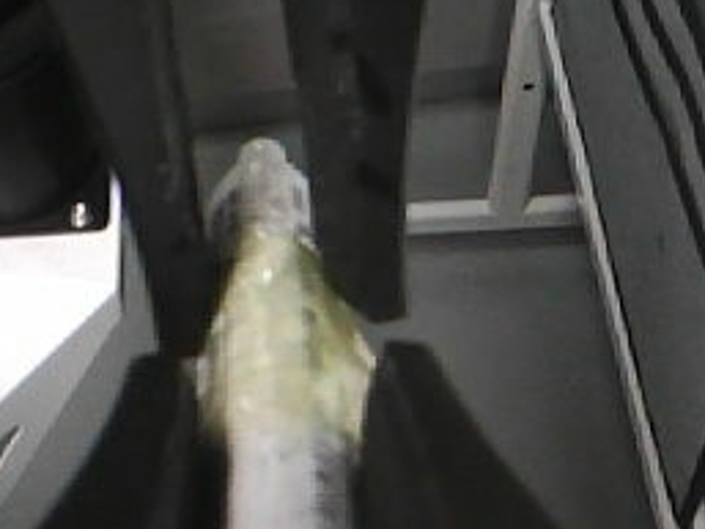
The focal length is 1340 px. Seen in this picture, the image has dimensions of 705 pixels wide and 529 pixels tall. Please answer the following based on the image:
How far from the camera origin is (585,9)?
2.795ft

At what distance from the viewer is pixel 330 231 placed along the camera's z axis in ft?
0.460

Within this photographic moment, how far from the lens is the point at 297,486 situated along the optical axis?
0.103 metres

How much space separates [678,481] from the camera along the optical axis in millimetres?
758

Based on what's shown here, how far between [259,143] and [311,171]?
1.09 inches

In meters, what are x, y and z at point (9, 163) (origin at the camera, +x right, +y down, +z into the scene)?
(-0.122, -0.036, 0.471)

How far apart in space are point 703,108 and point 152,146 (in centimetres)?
53.8

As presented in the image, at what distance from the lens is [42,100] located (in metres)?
0.456

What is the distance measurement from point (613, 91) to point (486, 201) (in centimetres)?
50.0

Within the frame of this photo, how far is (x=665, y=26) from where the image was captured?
66.8 cm

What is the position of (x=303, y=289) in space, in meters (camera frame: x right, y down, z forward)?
(-0.005, 0.002, 0.133)

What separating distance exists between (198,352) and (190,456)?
3.7 centimetres

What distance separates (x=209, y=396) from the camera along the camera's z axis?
0.382 feet

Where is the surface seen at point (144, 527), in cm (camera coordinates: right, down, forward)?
(-1.3, 1.6, 8.7)

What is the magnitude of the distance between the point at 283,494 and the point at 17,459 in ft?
1.511

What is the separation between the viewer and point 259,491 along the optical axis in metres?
0.102

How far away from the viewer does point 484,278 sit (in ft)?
4.307

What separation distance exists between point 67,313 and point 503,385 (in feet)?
2.612
